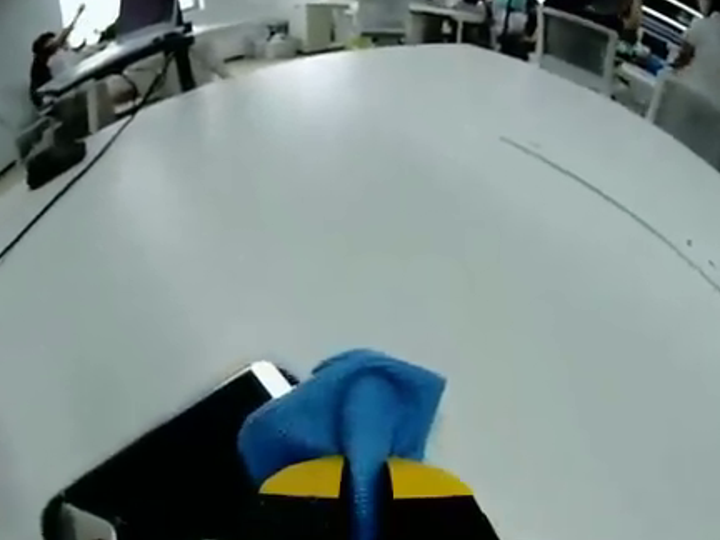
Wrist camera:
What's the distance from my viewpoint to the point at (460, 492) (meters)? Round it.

That's 0.08 m.

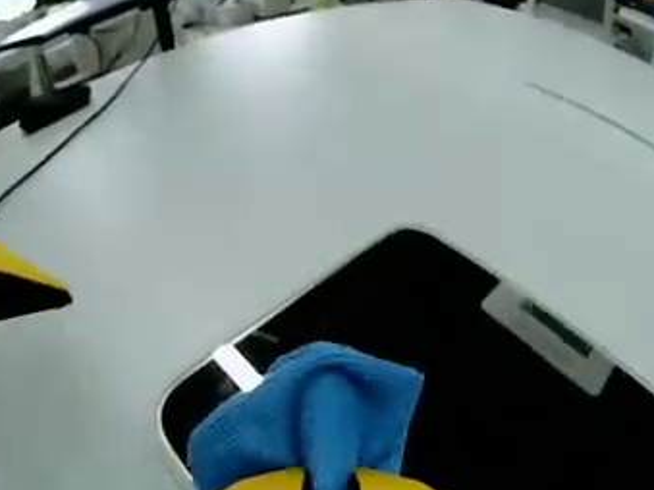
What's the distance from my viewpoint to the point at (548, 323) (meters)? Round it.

That's 0.16 m.

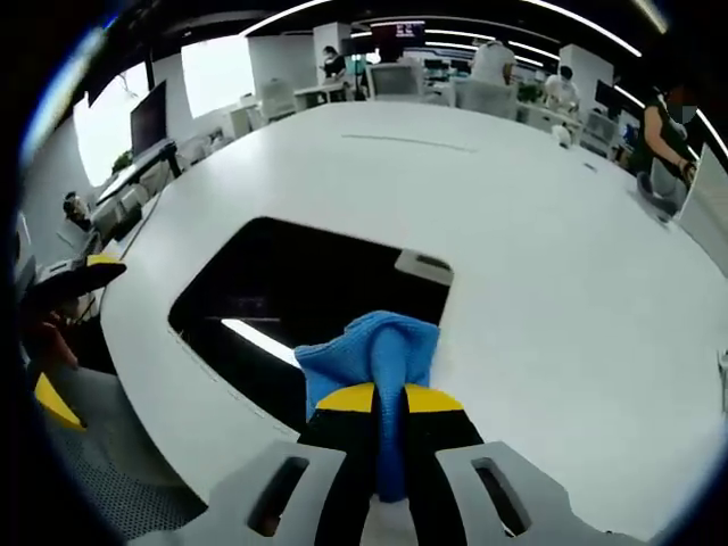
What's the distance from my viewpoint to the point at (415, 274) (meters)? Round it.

That's 0.18 m.

